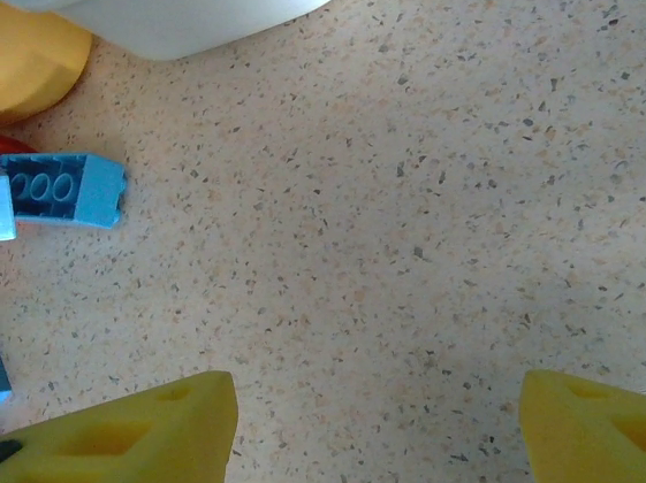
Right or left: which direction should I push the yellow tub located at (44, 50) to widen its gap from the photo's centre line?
Left
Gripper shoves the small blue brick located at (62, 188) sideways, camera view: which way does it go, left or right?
Left
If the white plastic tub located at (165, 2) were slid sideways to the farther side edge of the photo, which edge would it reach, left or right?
Right
